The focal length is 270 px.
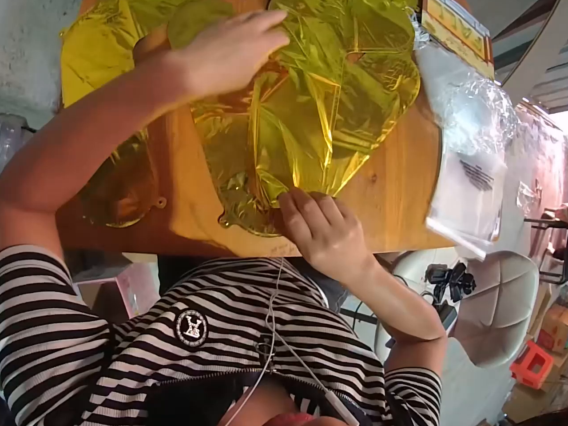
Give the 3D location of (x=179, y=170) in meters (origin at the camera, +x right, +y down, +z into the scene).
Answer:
(-0.135, -0.056, 0.334)

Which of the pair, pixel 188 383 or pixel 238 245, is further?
pixel 238 245

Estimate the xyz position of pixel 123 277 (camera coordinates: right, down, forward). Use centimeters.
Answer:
(-50.1, 21.2, 74.0)

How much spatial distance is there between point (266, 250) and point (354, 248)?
0.121 m

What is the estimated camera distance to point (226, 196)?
1.131 ft

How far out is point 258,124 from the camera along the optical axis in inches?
13.08

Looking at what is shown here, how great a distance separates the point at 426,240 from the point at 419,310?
12.7 centimetres

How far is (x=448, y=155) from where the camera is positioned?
399 millimetres

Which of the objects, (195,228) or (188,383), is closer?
(188,383)

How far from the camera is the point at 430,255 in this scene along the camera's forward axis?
2.455 ft

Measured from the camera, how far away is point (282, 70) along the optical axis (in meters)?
0.337

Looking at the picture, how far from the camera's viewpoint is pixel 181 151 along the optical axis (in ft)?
1.082

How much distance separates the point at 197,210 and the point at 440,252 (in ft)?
2.490

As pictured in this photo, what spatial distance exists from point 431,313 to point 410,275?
454 millimetres

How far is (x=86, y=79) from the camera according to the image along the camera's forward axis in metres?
0.286

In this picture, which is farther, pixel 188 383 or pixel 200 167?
pixel 200 167

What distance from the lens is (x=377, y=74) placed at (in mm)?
371

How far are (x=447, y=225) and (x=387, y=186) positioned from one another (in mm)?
143

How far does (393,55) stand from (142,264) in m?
1.046

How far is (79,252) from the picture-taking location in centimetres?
100.0

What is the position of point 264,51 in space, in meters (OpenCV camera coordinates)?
(-0.014, -0.166, 0.246)
